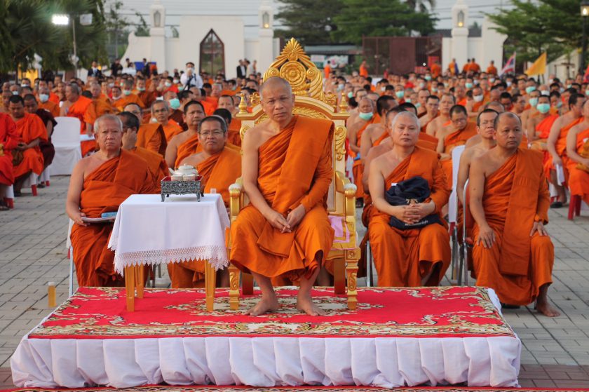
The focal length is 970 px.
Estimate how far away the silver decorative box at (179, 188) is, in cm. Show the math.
Edges: (160, 188), (203, 188)
True span ≈ 24.8 cm
Span in pixels = 203 - 160 = 43 px
Depth = focal length · true span / span in pixels = 970 · 24.8 / 43 = 559.4 cm
